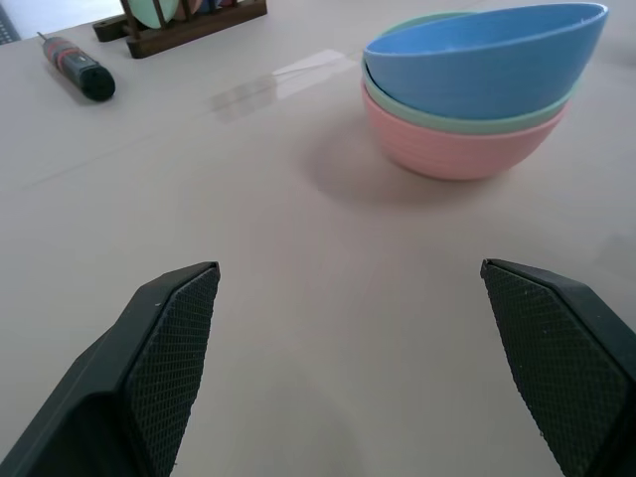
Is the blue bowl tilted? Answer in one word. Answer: Yes
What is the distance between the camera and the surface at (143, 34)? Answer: The depth at the surface at (143, 34) is 501 millimetres.
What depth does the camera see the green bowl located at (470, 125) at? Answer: The estimated depth of the green bowl located at (470, 125) from the camera is 222 millimetres.
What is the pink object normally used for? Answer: It is normally used for holding food.
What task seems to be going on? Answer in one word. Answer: Stacking
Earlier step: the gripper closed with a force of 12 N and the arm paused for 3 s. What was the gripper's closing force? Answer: The gripper's closing force was 12 N.
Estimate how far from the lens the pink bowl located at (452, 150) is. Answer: The pink bowl located at (452, 150) appears at a camera distance of 238 millimetres.
